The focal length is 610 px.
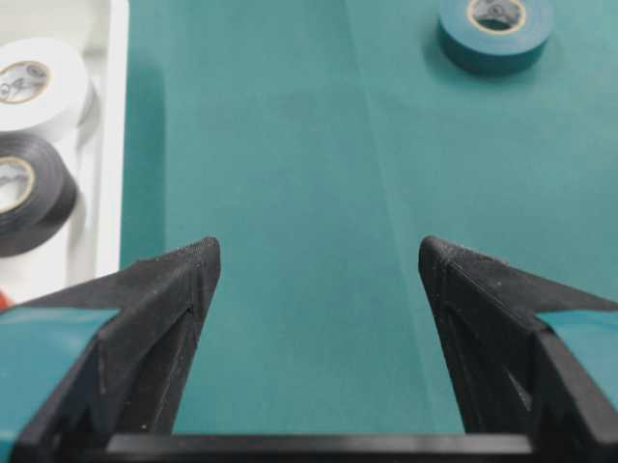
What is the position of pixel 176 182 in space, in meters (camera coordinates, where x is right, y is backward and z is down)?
(-0.072, -0.356, -0.026)

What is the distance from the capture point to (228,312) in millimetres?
314

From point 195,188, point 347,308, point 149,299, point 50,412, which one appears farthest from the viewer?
point 195,188

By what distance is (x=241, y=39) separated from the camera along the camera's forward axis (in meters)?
0.413

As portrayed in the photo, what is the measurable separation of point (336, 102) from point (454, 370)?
26.2 cm

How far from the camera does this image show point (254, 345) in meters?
0.305

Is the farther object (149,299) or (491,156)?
(491,156)

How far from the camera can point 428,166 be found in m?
0.354

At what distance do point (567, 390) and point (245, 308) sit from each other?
0.805 feet

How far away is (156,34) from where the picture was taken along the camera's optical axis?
41.9 cm

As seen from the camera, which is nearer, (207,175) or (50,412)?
(50,412)

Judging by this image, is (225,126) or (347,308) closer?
(347,308)

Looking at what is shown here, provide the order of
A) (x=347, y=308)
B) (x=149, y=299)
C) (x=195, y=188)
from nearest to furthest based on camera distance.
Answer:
(x=149, y=299)
(x=347, y=308)
(x=195, y=188)

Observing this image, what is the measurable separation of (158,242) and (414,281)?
139mm

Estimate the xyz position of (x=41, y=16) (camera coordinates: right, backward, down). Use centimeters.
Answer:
(-16.7, -39.5, -13.6)

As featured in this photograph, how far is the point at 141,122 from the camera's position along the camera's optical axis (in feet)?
1.248

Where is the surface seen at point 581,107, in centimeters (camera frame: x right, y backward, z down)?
(17.0, -37.0, -7.2)

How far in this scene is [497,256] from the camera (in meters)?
0.324

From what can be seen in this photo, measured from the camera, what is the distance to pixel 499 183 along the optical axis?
346 mm

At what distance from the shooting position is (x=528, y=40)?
0.378 meters

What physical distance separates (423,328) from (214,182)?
143mm

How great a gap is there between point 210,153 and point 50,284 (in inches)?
4.55
